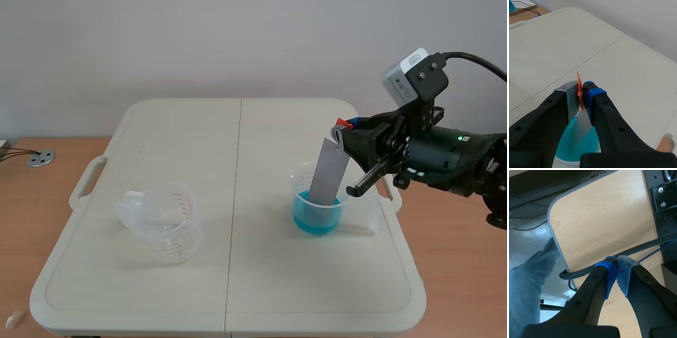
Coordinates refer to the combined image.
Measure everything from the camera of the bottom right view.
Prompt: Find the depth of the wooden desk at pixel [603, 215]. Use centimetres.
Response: 32.5 cm

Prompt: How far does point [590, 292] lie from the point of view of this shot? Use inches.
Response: 3.0 in

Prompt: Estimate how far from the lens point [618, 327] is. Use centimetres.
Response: 40.1 cm

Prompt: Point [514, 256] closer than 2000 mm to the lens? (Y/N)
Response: Y

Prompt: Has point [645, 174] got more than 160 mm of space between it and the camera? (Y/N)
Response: Y

